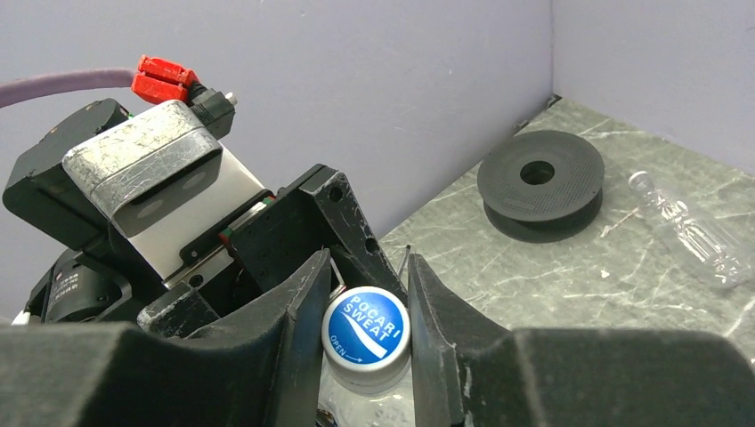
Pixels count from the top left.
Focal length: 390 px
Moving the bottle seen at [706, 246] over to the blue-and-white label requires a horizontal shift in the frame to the left.
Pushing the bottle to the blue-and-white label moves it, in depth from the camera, closer
